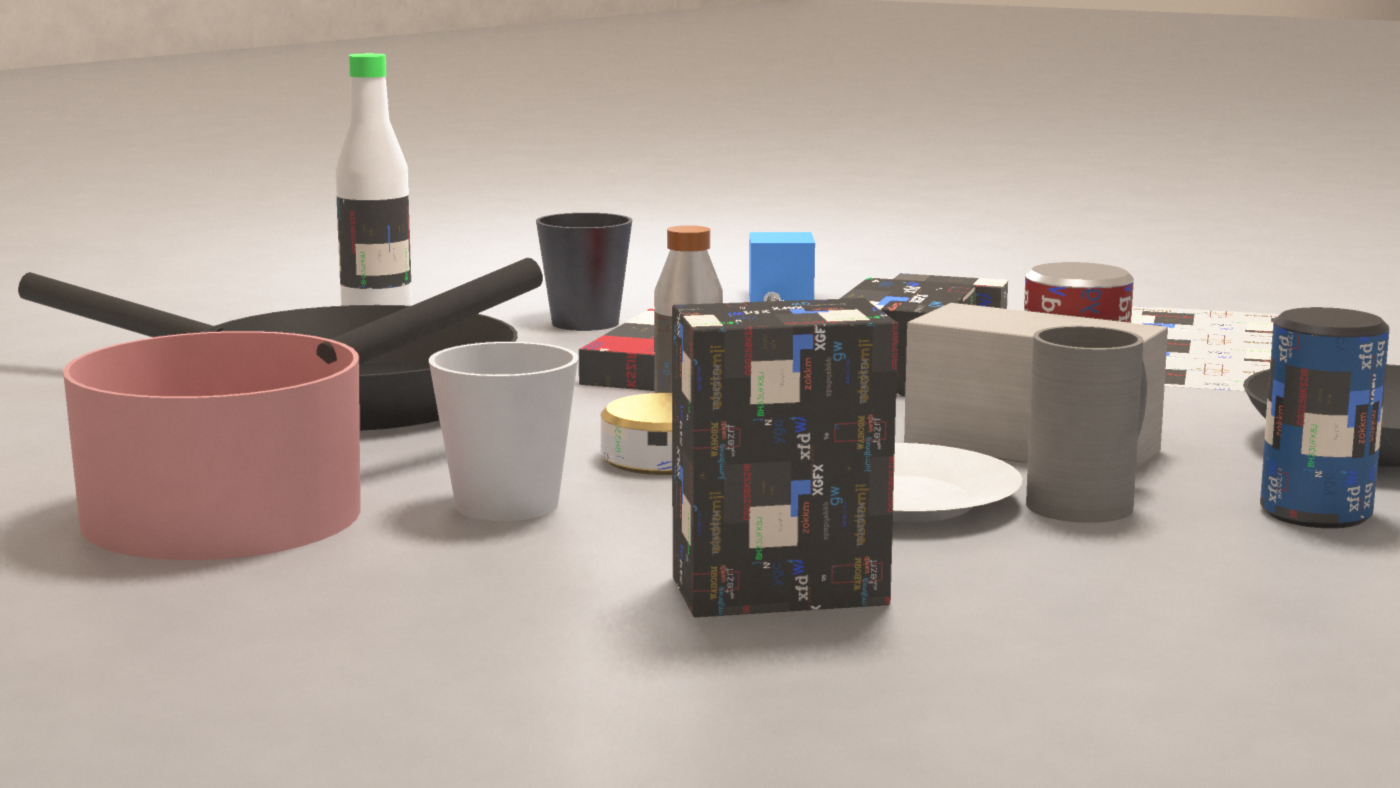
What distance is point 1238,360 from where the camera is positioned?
1.619 m

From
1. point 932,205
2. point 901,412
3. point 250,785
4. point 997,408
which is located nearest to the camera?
point 250,785

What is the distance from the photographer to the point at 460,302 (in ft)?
4.299

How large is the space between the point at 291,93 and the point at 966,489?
8.507 feet

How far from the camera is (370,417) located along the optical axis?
4.595 feet

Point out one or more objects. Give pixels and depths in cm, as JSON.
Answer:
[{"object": "cube", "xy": [781, 265], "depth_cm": 181.4}, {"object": "bottle", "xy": [372, 196], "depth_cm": 167.1}]

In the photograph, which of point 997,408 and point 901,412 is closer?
point 997,408

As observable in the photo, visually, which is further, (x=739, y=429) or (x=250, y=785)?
(x=739, y=429)

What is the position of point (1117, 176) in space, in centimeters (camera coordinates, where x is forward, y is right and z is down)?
(262.7, 54.3, -28.3)

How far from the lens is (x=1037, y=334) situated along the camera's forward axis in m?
1.221

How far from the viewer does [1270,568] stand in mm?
1130

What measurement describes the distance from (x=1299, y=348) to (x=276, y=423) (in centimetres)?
59.1

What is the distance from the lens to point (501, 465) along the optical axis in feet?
3.923

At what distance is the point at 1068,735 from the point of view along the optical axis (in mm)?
908

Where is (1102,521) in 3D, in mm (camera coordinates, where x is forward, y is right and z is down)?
(1210, 241, 76)

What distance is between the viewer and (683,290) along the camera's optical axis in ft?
4.506

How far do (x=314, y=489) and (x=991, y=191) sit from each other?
1.488 metres

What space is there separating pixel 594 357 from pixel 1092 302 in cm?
38.1
